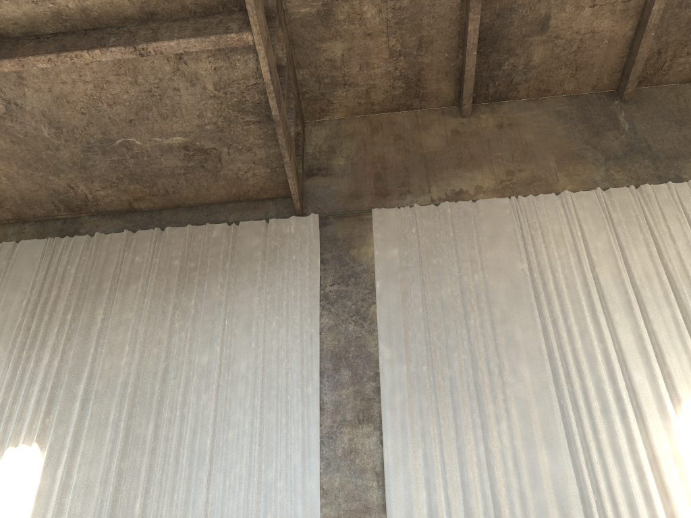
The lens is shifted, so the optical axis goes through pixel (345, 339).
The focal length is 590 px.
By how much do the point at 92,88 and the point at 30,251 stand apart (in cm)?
350

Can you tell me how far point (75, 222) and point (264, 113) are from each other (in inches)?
181

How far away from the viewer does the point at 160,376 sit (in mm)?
9372

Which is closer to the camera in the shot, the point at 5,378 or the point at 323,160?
the point at 5,378

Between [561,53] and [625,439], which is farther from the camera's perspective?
[561,53]

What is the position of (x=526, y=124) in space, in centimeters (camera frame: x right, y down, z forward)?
(362, -431, 1188)

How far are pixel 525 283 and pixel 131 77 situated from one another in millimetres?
7033

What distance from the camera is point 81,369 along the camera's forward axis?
9.63 metres

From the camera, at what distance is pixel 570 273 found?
9.65 m

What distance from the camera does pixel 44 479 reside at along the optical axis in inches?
339

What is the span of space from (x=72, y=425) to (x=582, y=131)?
10.6m

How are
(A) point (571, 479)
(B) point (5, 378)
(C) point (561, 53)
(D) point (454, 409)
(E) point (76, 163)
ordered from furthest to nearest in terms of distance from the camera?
(C) point (561, 53) → (E) point (76, 163) → (B) point (5, 378) → (D) point (454, 409) → (A) point (571, 479)

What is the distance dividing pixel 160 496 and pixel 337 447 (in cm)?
258

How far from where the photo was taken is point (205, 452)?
866 centimetres

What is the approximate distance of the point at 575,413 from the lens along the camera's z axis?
27.6ft

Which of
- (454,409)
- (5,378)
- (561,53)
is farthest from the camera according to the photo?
(561,53)

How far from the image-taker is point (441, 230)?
1040 cm

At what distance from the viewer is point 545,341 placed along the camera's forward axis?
358 inches

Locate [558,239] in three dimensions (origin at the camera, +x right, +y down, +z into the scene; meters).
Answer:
(3.61, -1.68, 10.05)

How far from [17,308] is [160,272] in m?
2.56

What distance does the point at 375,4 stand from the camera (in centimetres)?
1056

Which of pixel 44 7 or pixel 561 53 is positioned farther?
pixel 561 53

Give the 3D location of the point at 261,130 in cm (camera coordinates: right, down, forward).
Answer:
(-144, -357, 1014)
